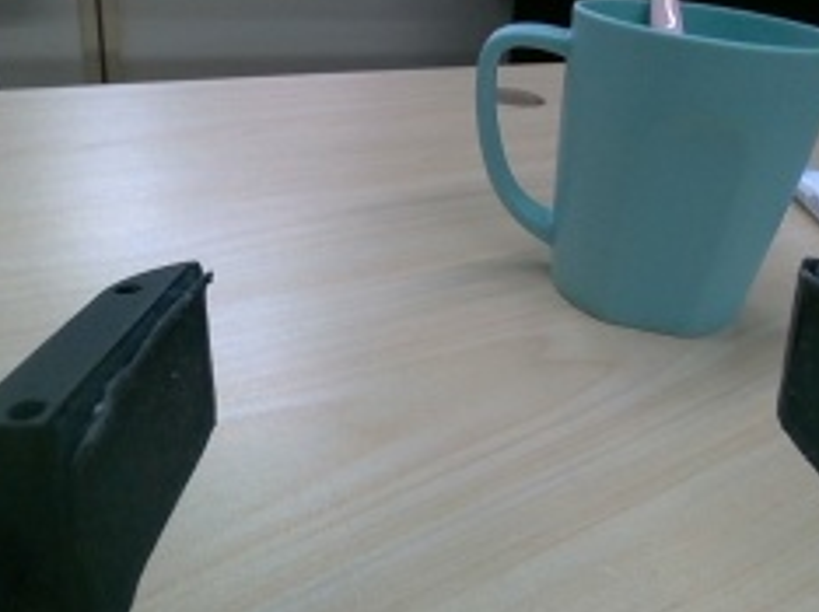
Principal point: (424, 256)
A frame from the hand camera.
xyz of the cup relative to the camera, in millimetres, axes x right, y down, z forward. (78, -43, 219)
